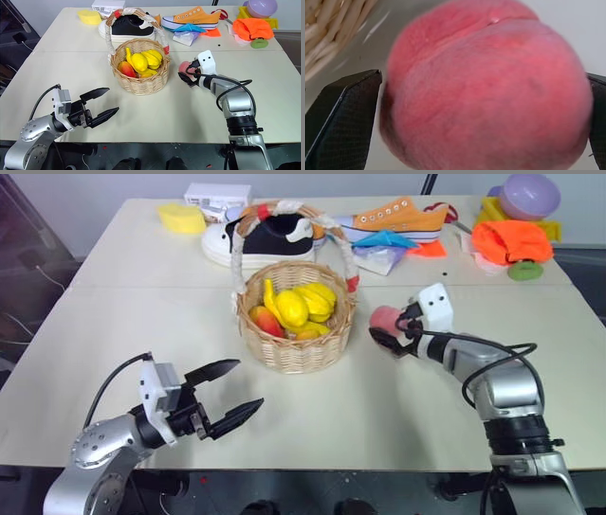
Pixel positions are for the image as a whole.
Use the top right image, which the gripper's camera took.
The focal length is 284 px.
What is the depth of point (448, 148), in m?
0.07
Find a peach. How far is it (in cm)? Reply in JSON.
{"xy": [485, 91], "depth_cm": 7.0}
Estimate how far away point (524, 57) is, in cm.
7.3
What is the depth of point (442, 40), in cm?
8.7
